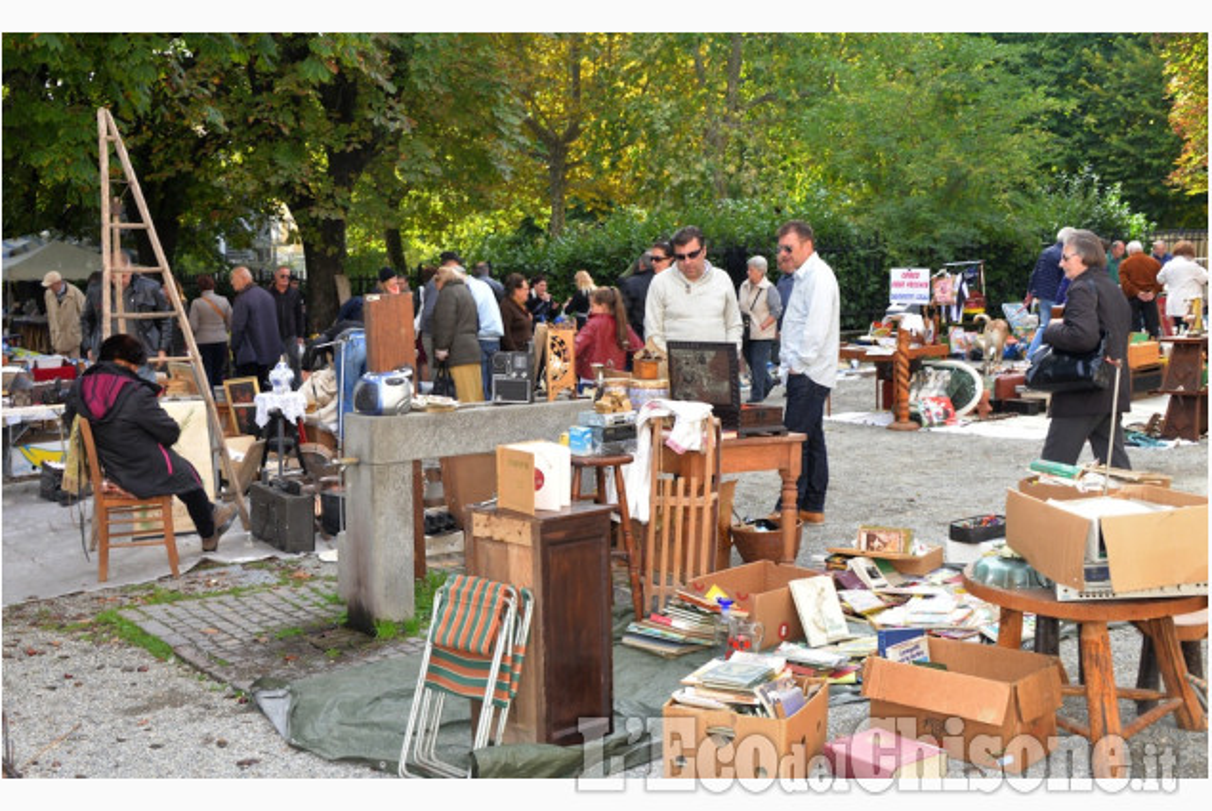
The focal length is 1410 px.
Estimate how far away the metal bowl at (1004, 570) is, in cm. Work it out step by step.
Edge pixels: (969, 570), (1046, 580)
Physical span: about 26.7 cm
Apparent span = sqrt((1046 - 969)^2 + (580 - 570)^2) = 78 px
Distance from the camera = focal length * physical span / apparent span = 1410 * 26.7 / 78 = 482.7 cm
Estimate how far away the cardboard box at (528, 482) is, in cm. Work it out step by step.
Edge pixels: (496, 477), (571, 477)
Physical span: about 27.2 cm
Apparent span = 571 - 496 = 75 px
Distance from the camera = focal length * physical span / apparent span = 1410 * 27.2 / 75 = 511.4 cm
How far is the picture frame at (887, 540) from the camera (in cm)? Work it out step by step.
Edge pixels: (855, 539), (912, 543)
Physical span: about 30.3 cm
Apparent span = sqrt((912 - 855)^2 + (543 - 539)^2) = 57 px
Distance from the camera = focal length * physical span / apparent span = 1410 * 30.3 / 57 = 749.5 cm
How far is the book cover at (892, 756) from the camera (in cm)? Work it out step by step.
Edge pixels: (824, 753), (944, 752)
Physical span: about 38.9 cm
Apparent span = sqrt((944 - 824)^2 + (753 - 752)^2) = 120 px
Distance from the camera = focal length * physical span / apparent span = 1410 * 38.9 / 120 = 457.1 cm
